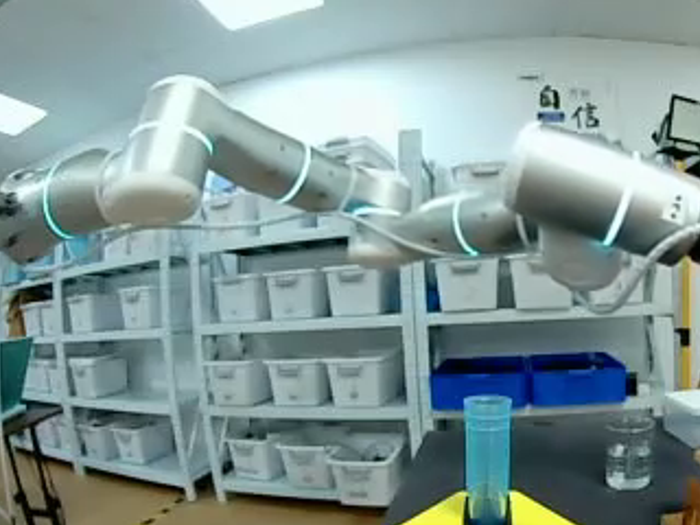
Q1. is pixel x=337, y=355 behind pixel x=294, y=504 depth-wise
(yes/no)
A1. yes

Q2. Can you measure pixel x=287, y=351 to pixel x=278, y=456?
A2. around 0.65 m

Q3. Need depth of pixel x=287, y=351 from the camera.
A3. around 2.72 m

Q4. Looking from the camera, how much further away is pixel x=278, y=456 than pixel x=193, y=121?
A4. around 1.73 m

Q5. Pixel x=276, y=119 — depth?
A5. around 2.95 m

